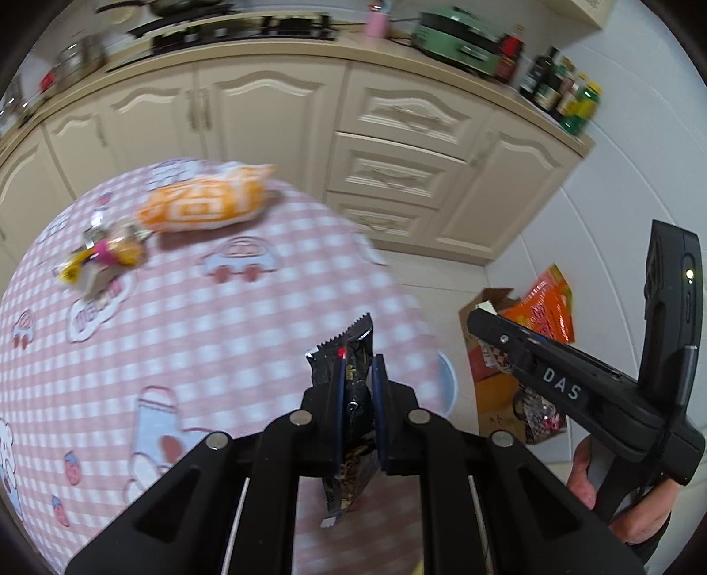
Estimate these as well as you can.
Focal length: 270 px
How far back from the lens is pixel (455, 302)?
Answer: 1.118 m
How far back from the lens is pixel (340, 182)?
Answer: 0.820 m
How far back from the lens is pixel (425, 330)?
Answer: 0.218 m
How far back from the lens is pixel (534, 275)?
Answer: 0.906 m
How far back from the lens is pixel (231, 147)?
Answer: 0.671 m
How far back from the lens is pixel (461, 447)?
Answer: 0.061 m
